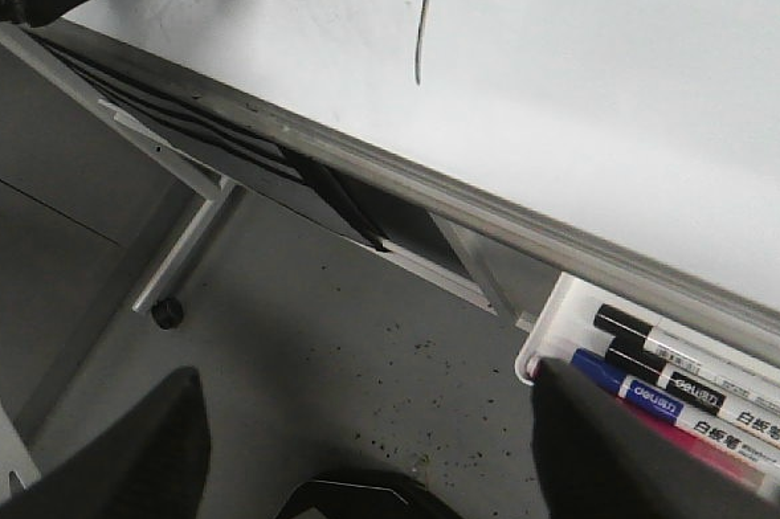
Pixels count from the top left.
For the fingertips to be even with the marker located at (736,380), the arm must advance 19.7 centimeters.
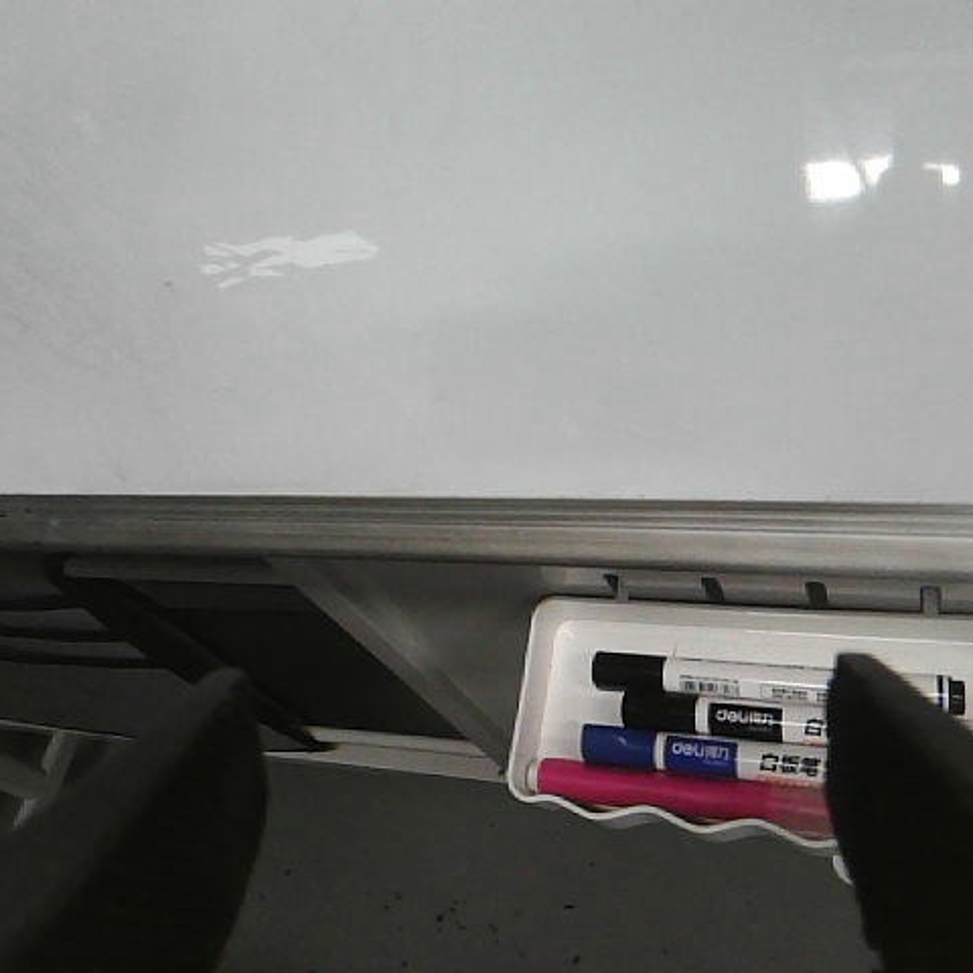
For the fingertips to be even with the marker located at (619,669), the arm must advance 25.5 centimeters.
